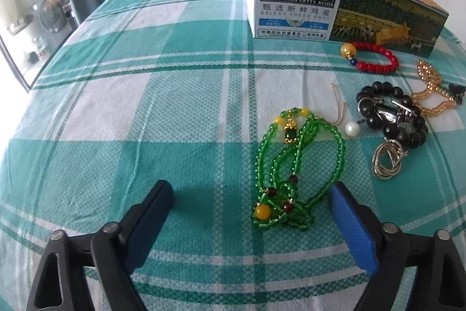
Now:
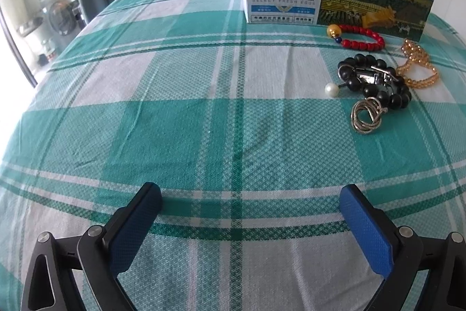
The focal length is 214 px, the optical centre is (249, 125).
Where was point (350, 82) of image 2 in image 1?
[371, 120]
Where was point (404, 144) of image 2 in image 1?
[419, 185]
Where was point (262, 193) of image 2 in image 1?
[285, 255]
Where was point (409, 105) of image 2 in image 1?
[426, 141]
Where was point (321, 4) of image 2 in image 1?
[336, 20]
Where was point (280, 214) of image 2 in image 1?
[303, 274]
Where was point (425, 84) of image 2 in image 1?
[438, 111]
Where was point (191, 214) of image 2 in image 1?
[212, 281]
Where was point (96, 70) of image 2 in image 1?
[84, 94]
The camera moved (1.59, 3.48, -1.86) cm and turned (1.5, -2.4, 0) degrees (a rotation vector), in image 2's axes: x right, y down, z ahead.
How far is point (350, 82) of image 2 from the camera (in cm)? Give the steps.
Same point in image 1: (371, 120)
Lens distortion: too large to triangulate
Depth by eye ≈ 15.6 cm
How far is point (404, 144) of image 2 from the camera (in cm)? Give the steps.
Same point in image 1: (419, 185)
Lens distortion: too large to triangulate
Depth by eye ≈ 13.2 cm
